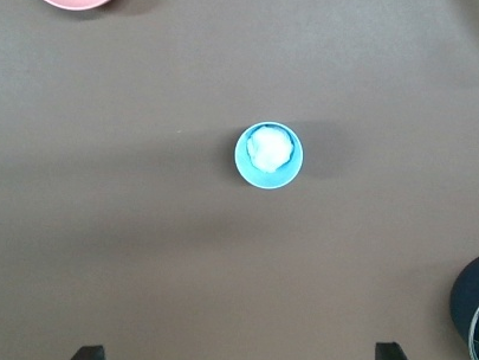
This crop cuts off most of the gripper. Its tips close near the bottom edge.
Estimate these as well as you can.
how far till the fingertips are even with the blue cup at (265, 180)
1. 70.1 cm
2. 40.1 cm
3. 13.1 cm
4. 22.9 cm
2. 40.1 cm
